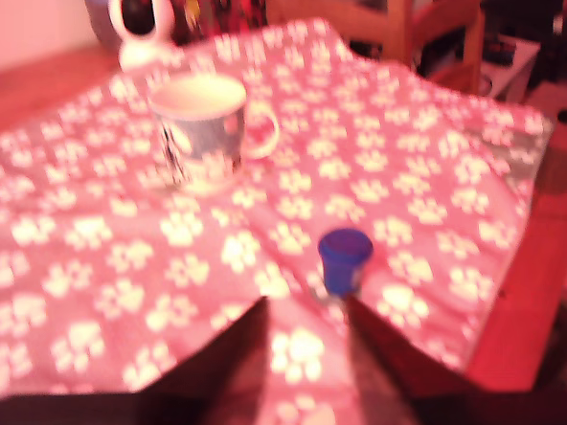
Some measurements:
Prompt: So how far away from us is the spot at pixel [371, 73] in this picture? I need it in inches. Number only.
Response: 24.3

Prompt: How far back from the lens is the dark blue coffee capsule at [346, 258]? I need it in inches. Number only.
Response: 10.7

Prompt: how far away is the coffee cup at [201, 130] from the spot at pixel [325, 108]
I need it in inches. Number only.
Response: 8.8

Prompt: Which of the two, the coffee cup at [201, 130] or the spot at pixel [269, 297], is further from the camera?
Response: coffee cup at [201, 130]

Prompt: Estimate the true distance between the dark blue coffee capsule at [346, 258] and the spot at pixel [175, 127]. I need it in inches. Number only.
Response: 7.0

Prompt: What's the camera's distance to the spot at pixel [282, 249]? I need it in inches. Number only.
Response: 13.1

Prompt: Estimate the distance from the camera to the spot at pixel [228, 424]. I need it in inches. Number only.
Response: 3.2

